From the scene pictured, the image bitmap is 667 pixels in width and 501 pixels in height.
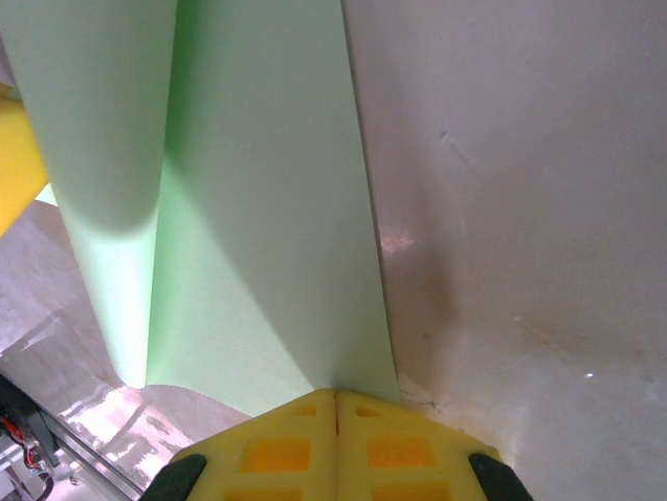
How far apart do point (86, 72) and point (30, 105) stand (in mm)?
18

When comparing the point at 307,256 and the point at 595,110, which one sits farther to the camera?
the point at 307,256

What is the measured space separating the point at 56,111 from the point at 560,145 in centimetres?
8.0

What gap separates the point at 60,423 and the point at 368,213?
0.345 m

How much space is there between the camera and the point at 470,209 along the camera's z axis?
0.185 ft

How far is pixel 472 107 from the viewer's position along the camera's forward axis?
5.1cm

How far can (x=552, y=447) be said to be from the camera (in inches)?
2.55

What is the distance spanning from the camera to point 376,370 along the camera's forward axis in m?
0.081

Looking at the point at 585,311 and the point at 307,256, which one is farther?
the point at 307,256

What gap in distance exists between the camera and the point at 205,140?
8.0 cm

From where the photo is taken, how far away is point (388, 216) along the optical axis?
2.53 inches

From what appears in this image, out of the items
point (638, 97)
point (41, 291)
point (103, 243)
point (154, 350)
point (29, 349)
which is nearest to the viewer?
point (638, 97)

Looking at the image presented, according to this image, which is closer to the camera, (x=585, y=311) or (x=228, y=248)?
(x=585, y=311)

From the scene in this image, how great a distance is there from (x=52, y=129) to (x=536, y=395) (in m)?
0.095

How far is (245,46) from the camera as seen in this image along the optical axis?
6.6 cm

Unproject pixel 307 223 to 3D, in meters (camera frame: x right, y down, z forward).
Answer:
(-0.005, -0.005, 0.075)

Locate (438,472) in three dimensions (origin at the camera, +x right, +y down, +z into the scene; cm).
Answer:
(1.5, 3.2, 5.9)

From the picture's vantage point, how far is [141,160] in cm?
8.0

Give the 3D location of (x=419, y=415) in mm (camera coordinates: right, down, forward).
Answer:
(16, 31, 76)

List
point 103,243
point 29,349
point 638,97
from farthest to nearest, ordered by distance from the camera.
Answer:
point 29,349
point 103,243
point 638,97

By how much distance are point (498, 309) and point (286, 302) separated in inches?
1.73

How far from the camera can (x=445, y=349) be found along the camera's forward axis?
0.226ft
